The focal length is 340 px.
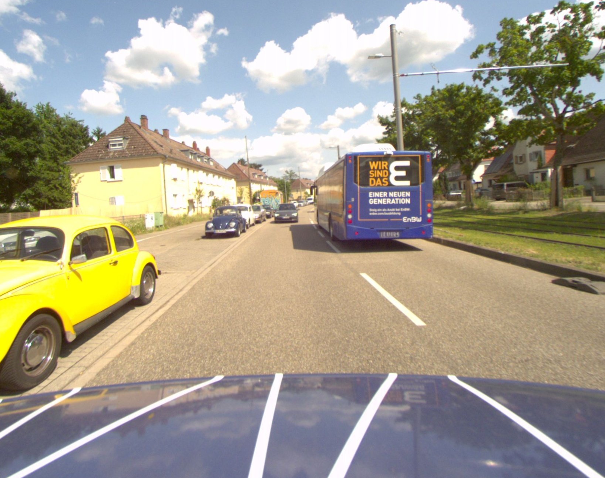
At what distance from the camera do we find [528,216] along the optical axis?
64.8 feet

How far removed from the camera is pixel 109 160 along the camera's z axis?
95.0 ft

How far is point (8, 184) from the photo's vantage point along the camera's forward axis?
102ft

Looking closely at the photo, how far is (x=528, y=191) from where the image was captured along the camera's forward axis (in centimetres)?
3411

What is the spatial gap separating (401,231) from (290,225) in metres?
14.6

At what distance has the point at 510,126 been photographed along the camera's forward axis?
23.6m

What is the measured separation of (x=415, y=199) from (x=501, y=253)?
2548 millimetres

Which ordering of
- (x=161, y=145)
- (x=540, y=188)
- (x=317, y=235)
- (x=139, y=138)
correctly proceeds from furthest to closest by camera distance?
(x=540, y=188) → (x=161, y=145) → (x=139, y=138) → (x=317, y=235)

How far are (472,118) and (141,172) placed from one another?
91.2 ft

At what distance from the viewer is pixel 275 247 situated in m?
12.8

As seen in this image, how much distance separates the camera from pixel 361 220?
8.86m

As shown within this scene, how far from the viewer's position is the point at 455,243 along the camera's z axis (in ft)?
36.2

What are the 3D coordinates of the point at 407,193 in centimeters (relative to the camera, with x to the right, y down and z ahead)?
(268, -119, 882)

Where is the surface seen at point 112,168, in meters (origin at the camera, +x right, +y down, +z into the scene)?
(-19.65, -7.21, 32.90)

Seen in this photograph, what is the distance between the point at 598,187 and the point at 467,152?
15475 mm

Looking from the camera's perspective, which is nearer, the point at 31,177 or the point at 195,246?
the point at 195,246

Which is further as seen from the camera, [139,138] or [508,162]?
[508,162]

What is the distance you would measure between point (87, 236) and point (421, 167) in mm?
7673

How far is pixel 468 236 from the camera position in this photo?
43.0ft

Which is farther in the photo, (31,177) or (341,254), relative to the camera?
(31,177)

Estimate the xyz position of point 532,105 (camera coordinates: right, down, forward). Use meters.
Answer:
(13.57, -7.95, 20.31)

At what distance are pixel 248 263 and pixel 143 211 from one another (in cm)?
1990

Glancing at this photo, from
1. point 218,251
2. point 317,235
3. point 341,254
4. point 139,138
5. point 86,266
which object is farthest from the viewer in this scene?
point 139,138
